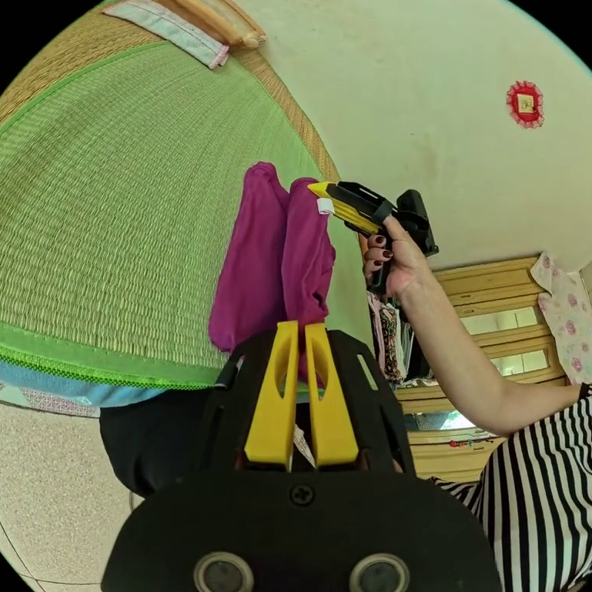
**Question:** Find the depth of the wooden cabinet near 492,317. Report lengths in m.
**Answer:** 1.82 meters.

**Question:** Find the depth of the spot at 407,153. Report lengths in m.
**Answer:** 1.18 meters.

**Question:** Find the depth of the spot at 462,426. Report lengths in m.
**Answer:** 1.57 meters.

